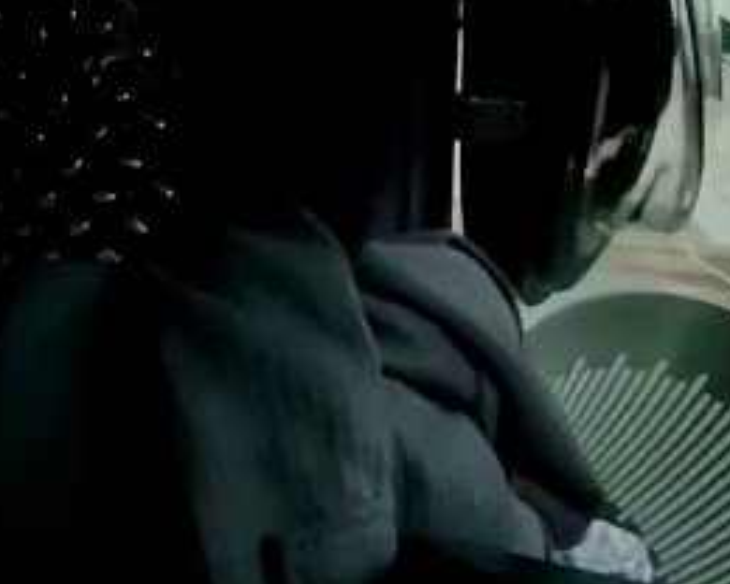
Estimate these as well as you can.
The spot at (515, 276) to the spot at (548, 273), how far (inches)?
1.3in

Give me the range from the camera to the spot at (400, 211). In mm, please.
182mm

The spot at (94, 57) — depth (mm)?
227mm

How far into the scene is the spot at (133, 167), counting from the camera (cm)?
26.4cm

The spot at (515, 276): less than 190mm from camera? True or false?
false

